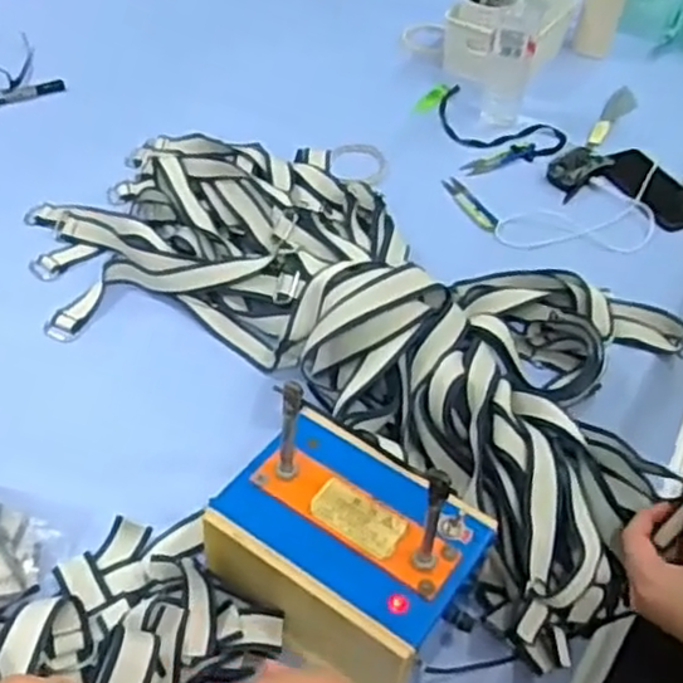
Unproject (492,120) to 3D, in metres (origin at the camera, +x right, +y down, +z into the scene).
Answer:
(0.226, -0.332, 1.260)

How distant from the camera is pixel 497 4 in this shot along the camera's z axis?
1225 millimetres

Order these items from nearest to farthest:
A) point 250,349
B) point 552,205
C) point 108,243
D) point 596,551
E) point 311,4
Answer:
point 596,551
point 250,349
point 108,243
point 552,205
point 311,4

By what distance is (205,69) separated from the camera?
1526mm

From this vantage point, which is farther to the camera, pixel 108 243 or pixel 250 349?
pixel 108 243

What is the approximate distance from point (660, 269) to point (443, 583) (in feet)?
1.94

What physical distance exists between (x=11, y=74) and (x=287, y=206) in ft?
1.78

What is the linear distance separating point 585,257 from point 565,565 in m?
0.46

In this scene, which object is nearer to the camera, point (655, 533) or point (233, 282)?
point (655, 533)

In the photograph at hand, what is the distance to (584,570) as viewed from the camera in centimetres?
64.6

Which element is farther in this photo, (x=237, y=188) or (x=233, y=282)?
(x=237, y=188)

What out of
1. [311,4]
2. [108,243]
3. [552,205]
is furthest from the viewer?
[311,4]

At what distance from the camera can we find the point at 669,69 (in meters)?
1.39

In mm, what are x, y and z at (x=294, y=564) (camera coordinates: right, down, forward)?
(-33, 157, 595)

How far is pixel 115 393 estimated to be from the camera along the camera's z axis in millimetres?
864

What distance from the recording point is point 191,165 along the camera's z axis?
1026 millimetres

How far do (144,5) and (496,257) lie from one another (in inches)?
34.62

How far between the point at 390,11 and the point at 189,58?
1.323ft

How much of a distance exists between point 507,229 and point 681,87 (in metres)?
0.53

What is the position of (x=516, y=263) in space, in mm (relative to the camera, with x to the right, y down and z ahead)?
(206, -92, 992)

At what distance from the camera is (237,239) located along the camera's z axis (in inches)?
38.61

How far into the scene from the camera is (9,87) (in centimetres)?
117.7

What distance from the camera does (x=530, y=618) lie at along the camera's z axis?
0.63 meters
